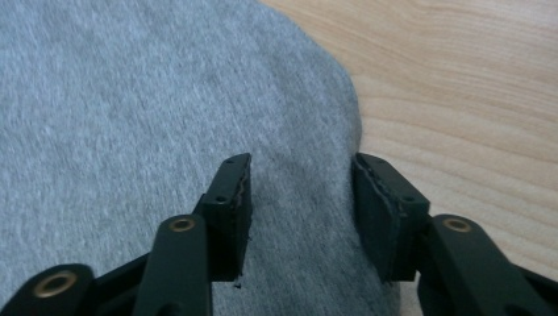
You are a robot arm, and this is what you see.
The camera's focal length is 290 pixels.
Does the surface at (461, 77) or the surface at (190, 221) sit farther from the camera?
the surface at (461, 77)
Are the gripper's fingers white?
No, they're black.
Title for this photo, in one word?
Gripping
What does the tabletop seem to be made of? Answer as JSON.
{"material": "wood"}
